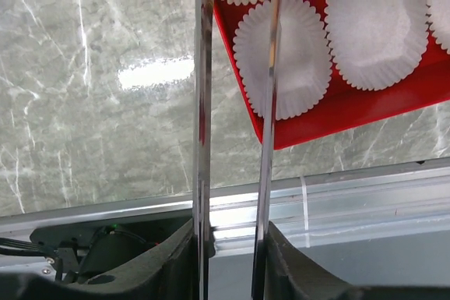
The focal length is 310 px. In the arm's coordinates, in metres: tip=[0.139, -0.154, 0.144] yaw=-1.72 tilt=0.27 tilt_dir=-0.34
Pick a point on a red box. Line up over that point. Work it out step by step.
Red box: at (442, 78)
Going straight down, the gripper lands at: (231, 116)
Error right in the picture ≈ 0.147 m
Error up in the picture ≈ 0.042 m
Picture right, in the arm's axes = (cos(yaw), sin(yaw)) = (cos(-1.72), sin(-1.72)) = (-0.149, -0.989)
Picture up, in the arm's axes = (-sin(yaw), cos(yaw)) = (0.989, -0.149)
Move = error right × picture right + error up × picture up = 0.147 × (-0.149, -0.989) + 0.042 × (0.989, -0.149) = (0.020, -0.152) m
Goal = tip + move = (0.139, -0.154) + (0.020, -0.152) = (0.159, -0.306) m
Length of the move = √(0.020² + (-0.152)²) = 0.153 m
Already lined up (within 0.02 m)? 0.153 ≥ 0.02, so no
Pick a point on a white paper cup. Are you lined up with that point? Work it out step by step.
White paper cup: at (304, 61)
Going straight down, the gripper lands at: (231, 116)
Error right in the picture ≈ 0.053 m
Error up in the picture ≈ 0.048 m
Picture right, in the arm's axes = (cos(yaw), sin(yaw)) = (cos(-1.72), sin(-1.72)) = (-0.149, -0.989)
Picture up, in the arm's axes = (-sin(yaw), cos(yaw)) = (0.989, -0.149)
Move = error right × picture right + error up × picture up = 0.053 × (-0.149, -0.989) + 0.048 × (0.989, -0.149) = (0.040, -0.060) m
Goal = tip + move = (0.139, -0.154) + (0.040, -0.060) = (0.179, -0.214) m
Length of the move = √(0.040² + (-0.060)²) = 0.072 m
Lined up (within 0.02 m)? 0.072 ≥ 0.02, so no
